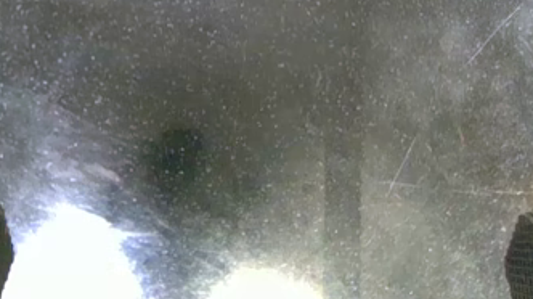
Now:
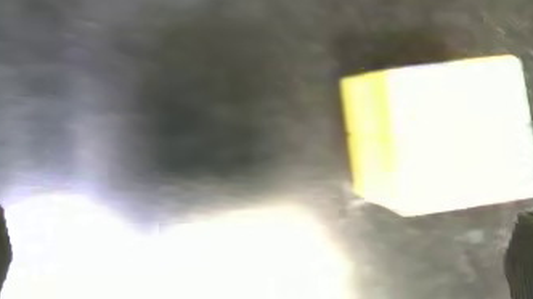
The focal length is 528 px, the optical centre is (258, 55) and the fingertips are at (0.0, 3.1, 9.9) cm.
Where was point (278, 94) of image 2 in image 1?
[520, 185]
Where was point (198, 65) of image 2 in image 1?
[460, 149]
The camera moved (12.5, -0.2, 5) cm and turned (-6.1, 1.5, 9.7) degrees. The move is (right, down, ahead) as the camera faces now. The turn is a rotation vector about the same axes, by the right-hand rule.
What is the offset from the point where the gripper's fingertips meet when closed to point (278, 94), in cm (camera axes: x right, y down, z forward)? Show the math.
Same point in image 1: (520, 185)
Lens distortion: small
Corrected for the turn = (520, 185) rotated by (6.1, -1.5, -9.7) degrees = (512, 83)
Disparity in x = 512 - 278 = 234 px
Pixels from centre = 512 - 258 = 254 px
Depth = (focal length * move right - pixels from centre * move ahead) / disparity = (528 * 12.5 - 254 * 5) / 234 = (6600 - 1270) / 234 = 5330 / 234 = 22.8 cm
Right of the camera = (x - centre x) * depth / focal length = (278 - 258) * 22.8 / 528 = 0.9 cm
Down from the camera = (y - centre y) * depth / focal length = (94 - 55) * 22.8 / 528 = 1.7 cm
Offset = (right, down, depth) - fingertips = (0.9, 1.7, 22.8) - (0.0, 3.1, 9.9) = (0.9, -1.4, 12.9) cm
Would closing now pinch that exact spot? no
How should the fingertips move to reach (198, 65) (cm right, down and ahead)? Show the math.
Same point in image 1: (460, 149)
Lens distortion: small
Corrected for the turn = (460, 149) rotated by (6.1, -1.5, -9.7) degrees = (450, 58)
Disparity in x = 450 - 198 = 252 px
Pixels from centre = 450 - 258 = 192 px
Depth = (focal length * move right - pixels from centre * move ahead) / disparity = (528 * 12.5 - 192 * 5) / 252 = (6600 - 960) / 252 = 5640 / 252 = 22.4 cm
Right of the camera = (x - centre x) * depth / focal length = (198 - 258) * 22.4 / 528 = -2.5 cm
Down from the camera = (y - centre y) * depth / focal length = (65 - 55) * 22.4 / 528 = 0.4 cm
Offset = (right, down, depth) - fingertips = (-2.5, 0.4, 22.4) - (0.0, 3.1, 9.9) = (-2.5, -2.7, 12.5) cm
Would closing now pinch that exact spot? no
